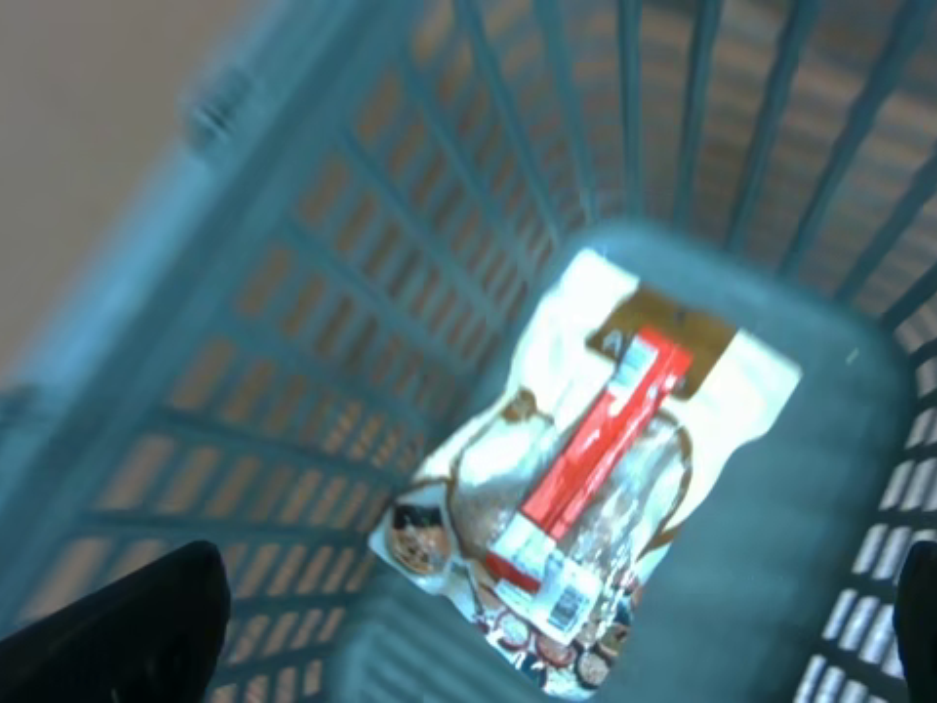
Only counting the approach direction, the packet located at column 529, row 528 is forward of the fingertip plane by 19 cm.
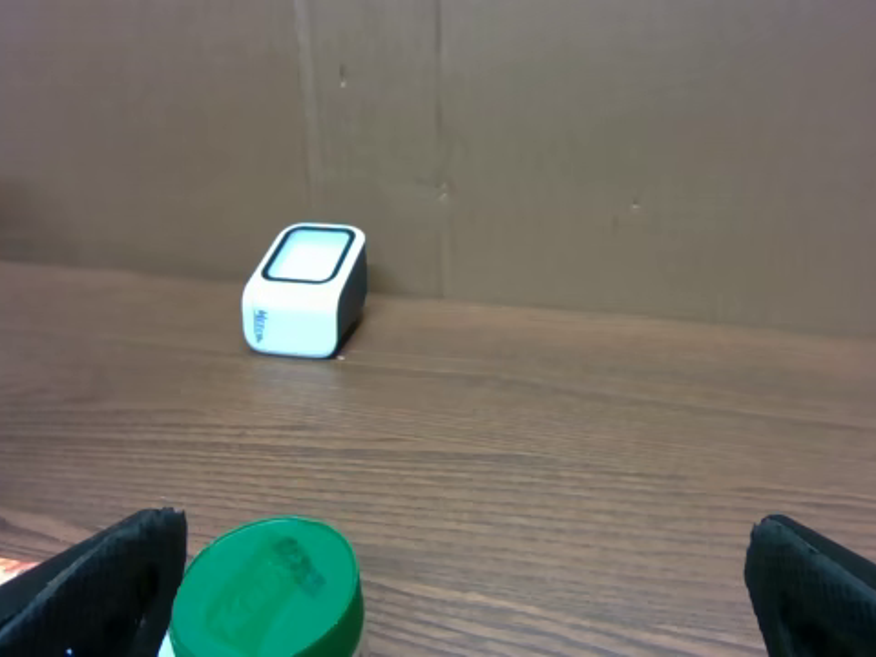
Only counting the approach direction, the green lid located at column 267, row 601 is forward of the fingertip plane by 7 cm.
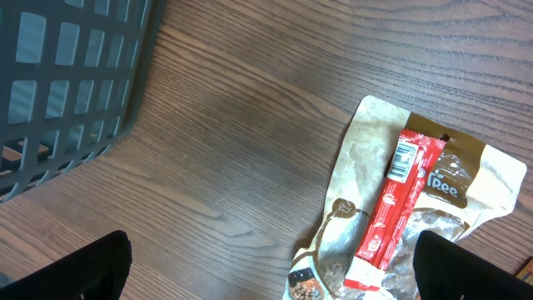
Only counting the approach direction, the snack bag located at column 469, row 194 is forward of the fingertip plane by 12 cm.
